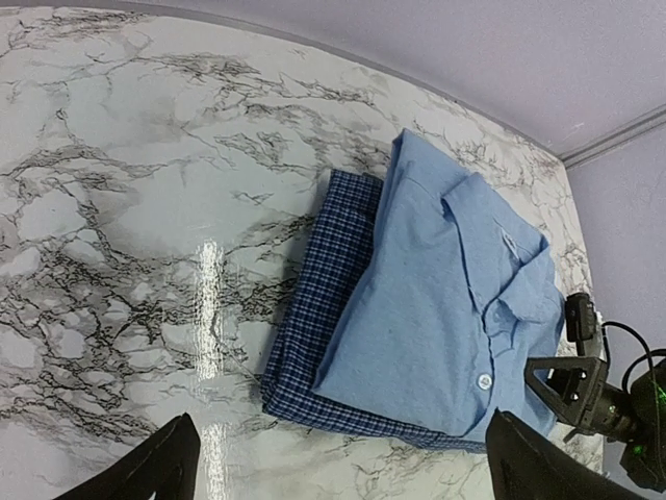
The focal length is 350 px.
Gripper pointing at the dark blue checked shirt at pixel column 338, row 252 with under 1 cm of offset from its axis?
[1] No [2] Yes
[1] No
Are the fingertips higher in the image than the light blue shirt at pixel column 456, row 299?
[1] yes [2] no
[2] no
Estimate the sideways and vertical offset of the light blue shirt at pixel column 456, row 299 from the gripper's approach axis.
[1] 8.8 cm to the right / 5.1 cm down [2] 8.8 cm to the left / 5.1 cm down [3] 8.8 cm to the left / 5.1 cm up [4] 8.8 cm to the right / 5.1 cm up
[1] 8.8 cm to the right / 5.1 cm down
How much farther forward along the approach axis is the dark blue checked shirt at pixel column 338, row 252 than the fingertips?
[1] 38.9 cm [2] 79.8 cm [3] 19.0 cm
[3] 19.0 cm
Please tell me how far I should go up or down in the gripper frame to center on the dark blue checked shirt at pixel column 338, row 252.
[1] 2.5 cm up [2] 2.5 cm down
[2] 2.5 cm down
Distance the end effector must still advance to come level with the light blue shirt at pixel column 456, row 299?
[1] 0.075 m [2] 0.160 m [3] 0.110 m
[2] 0.160 m
